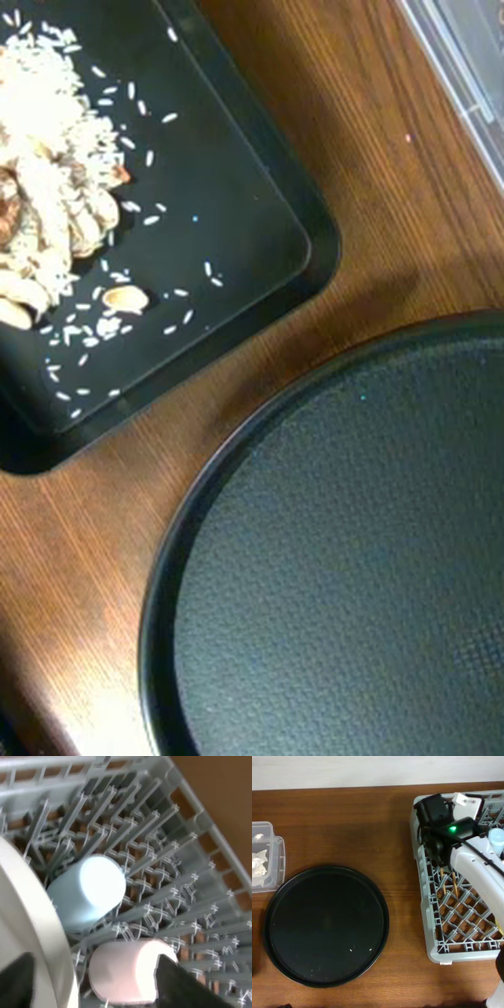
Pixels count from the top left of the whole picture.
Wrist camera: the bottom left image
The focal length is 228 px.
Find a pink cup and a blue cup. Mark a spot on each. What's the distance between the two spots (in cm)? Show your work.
Pink cup: pixel (127, 965), depth ≈ 22.3 cm
Blue cup: pixel (84, 889), depth ≈ 22.0 cm
Offset in the image plane ≈ 8.6 cm
Depth offset = 22.3 - 22.0 = 0.3 cm
Total distance = √(offset in the image plane² + depth offset²) = √(8.6² + 0.3²) = 8.6 cm
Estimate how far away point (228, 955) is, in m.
0.39
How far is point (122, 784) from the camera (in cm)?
41.6
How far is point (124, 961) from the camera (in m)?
0.23
